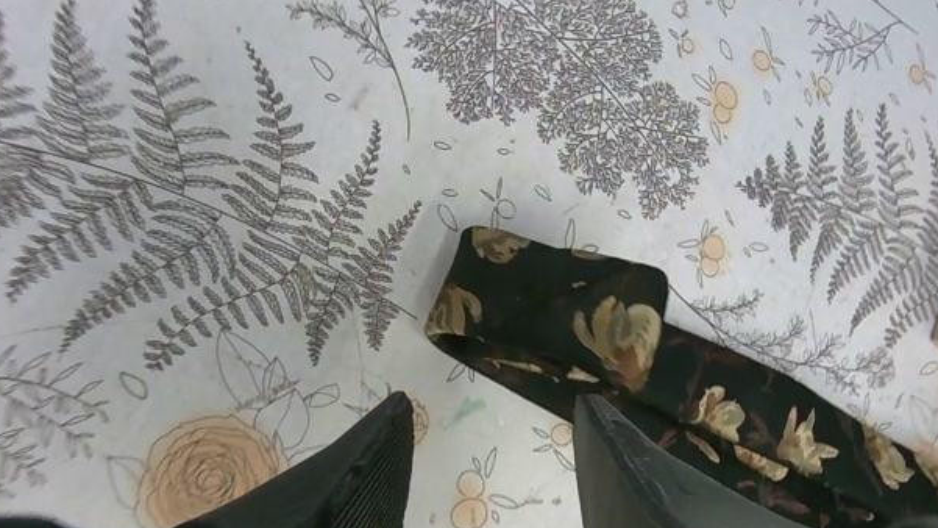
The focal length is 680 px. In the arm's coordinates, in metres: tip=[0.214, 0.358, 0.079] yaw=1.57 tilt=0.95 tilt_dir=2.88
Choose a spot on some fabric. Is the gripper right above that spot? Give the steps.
Fabric: at (548, 313)
Going straight down, the gripper lands at: (420, 392)
Offset right in the image ≈ 0.026 m
Offset up in the image ≈ 0.023 m
Image right, in the arm's axes = (cos(yaw), sin(yaw)) = (cos(1.57), sin(1.57)) = (0.001, 1.000)
Image up, in the arm's axes = (-sin(yaw), cos(yaw)) = (-1.000, 0.001)
Move = offset right * image right + offset up * image up = 0.026 * (0.001, 1.000) + 0.023 * (-1.000, 0.001) = (-0.023, 0.026) m
Goal = tip + move = (0.214, 0.358) + (-0.023, 0.026) = (0.191, 0.384) m
Length of the move = sqrt((-0.023)^2 + 0.026^2) = 0.035 m
Lined up (within 0.02 m)? 0.035 >= 0.02, so no
